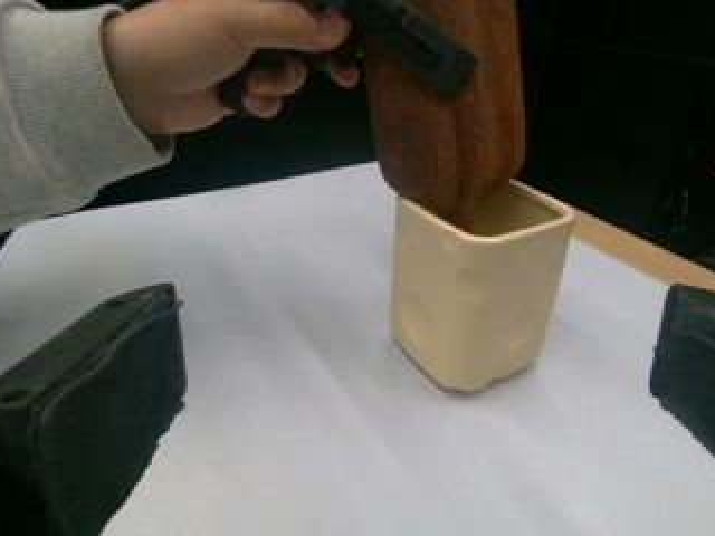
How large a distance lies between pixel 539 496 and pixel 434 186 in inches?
6.61

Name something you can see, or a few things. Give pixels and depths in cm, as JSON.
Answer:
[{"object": "brush", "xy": [447, 123], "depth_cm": 25.1}, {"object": "cup", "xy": [477, 291], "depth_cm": 25.0}]

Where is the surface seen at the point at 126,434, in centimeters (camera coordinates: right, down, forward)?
(-3.4, 2.5, 7.2)

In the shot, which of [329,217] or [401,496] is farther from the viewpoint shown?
[329,217]

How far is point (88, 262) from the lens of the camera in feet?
1.401

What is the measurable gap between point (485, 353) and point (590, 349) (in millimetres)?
106

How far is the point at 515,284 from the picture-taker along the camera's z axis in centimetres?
25.7

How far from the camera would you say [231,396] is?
296 mm

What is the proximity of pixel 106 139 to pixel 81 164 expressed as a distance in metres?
0.020

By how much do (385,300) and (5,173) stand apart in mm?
251

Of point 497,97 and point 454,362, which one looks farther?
point 454,362

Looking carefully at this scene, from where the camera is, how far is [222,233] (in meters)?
0.476

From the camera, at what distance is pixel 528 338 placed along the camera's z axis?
0.951 feet

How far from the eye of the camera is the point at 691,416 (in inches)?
2.89

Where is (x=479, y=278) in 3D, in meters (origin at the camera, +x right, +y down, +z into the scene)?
(0.062, 0.005, 0.246)

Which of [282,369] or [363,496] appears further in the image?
[282,369]

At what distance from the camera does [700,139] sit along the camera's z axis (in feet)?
5.170

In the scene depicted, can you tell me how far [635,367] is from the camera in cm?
31.6
